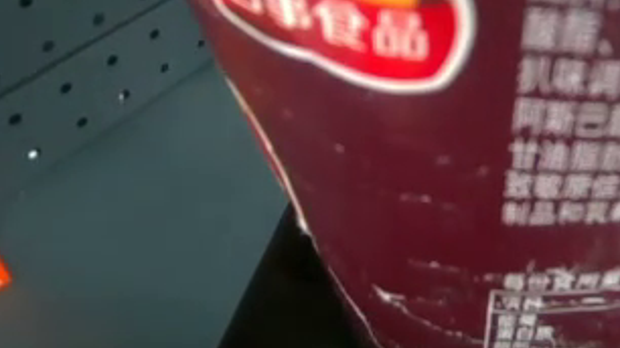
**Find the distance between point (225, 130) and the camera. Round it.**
36 cm

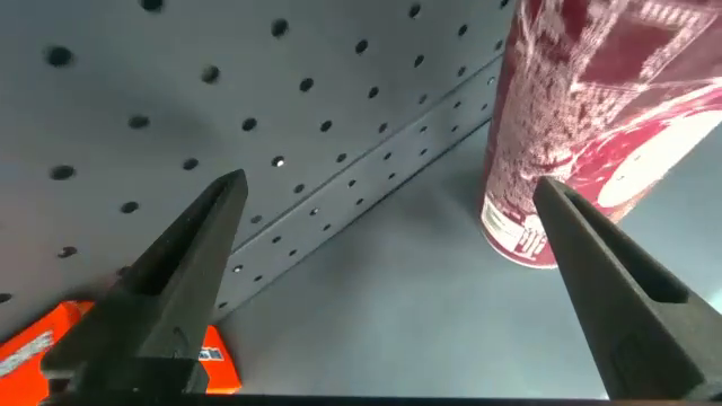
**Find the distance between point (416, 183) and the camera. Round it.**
24 cm

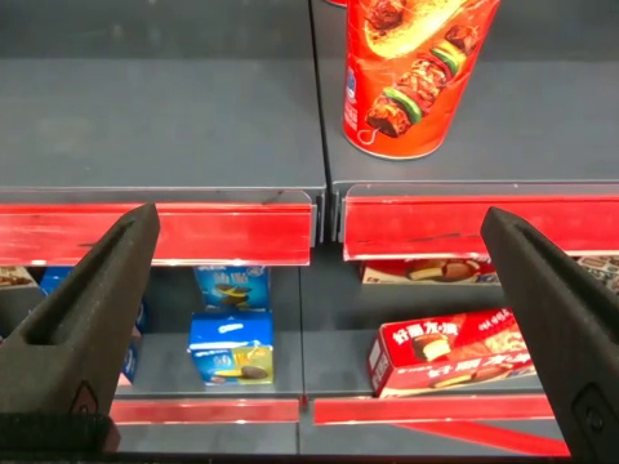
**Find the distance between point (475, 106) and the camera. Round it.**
29 cm

